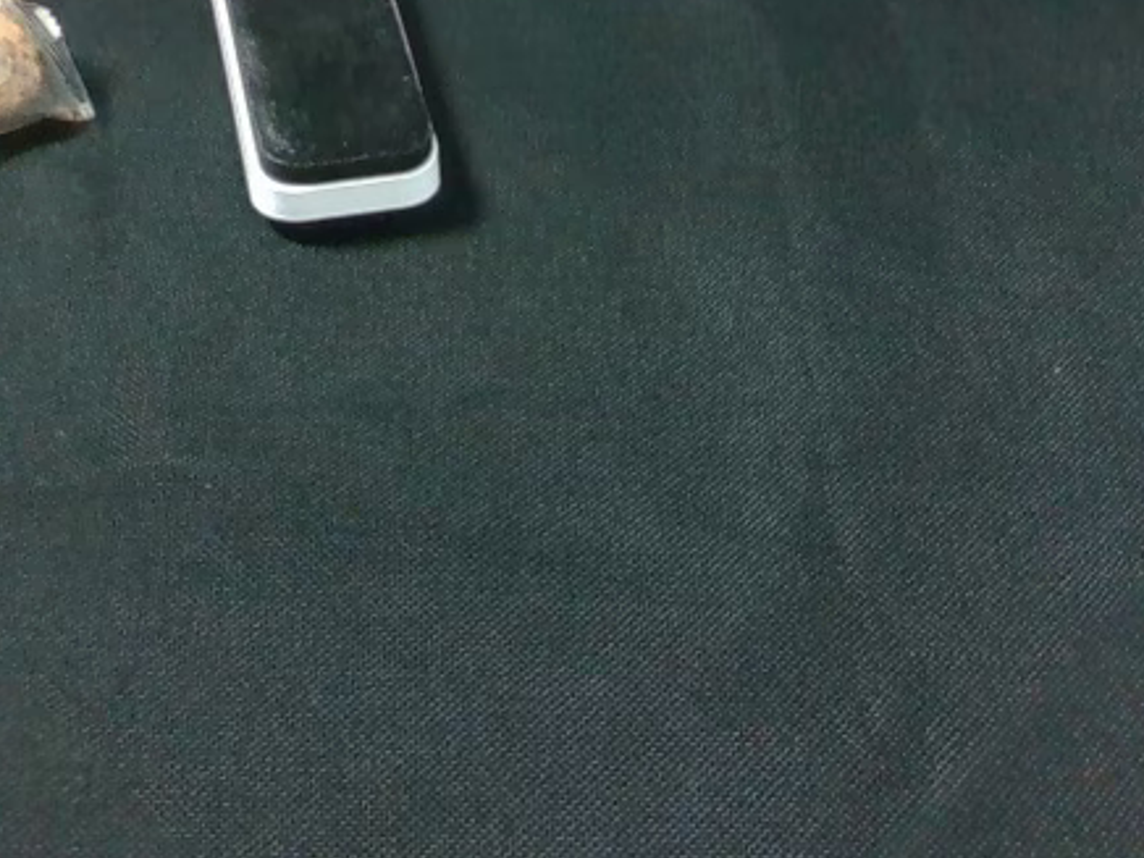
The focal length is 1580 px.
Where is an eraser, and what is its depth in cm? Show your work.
Position in the image: (321, 61)
Endpoints: (226, 82), (411, 46)
Size in the image = √((411 − 226)² + (82 − 46)²) = 188 px
True size ≈ 6.0 cm
Depth = focal length × true size / size in the image = 1580 × 6.0 / 188 = 50.4 cm
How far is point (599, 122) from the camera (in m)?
0.531
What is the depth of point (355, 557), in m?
0.419
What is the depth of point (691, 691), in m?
0.400
